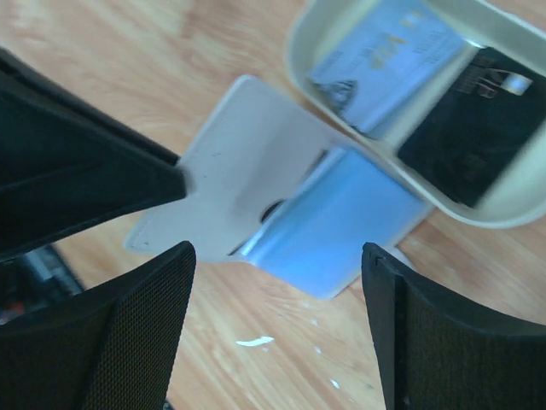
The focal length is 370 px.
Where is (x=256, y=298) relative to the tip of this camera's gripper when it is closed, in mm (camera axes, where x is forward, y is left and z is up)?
(154, 15, -58)

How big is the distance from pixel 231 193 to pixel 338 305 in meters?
0.14

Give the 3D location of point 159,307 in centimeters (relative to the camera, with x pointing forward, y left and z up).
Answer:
(11.0, 3.3, -3.0)

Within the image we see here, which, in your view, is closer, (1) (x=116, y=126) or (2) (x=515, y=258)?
(1) (x=116, y=126)

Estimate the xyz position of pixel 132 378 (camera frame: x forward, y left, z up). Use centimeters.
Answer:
(9.3, 3.5, -4.3)

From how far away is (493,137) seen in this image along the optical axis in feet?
0.71

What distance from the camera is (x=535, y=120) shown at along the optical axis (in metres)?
0.21

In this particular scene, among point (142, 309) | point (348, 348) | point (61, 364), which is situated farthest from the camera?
point (348, 348)

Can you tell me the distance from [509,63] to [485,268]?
0.13 meters

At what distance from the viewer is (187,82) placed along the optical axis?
0.34 meters

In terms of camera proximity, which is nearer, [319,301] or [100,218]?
[100,218]

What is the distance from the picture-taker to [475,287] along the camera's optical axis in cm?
22.9

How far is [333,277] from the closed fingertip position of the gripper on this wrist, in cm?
11.1

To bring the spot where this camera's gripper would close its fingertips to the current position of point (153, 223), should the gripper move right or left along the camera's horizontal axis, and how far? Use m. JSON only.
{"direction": "left", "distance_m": 0.056}

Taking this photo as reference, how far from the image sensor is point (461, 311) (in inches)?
3.01

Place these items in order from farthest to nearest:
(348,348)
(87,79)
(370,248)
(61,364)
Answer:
(87,79) > (348,348) > (370,248) > (61,364)

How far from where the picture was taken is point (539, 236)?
0.21m

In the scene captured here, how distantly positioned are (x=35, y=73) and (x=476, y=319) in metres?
0.16

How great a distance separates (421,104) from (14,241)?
0.23m

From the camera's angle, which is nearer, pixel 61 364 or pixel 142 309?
pixel 61 364

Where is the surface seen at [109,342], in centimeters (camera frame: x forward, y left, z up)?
(8.1, 3.5, -3.0)

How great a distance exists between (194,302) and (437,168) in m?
0.23

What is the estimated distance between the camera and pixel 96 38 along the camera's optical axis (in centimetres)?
40.1

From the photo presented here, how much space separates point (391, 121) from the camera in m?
0.25

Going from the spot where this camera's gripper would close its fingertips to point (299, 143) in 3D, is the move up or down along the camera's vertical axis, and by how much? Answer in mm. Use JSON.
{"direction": "up", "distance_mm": 45}

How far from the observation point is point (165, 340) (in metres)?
0.12

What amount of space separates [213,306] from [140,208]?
0.626ft
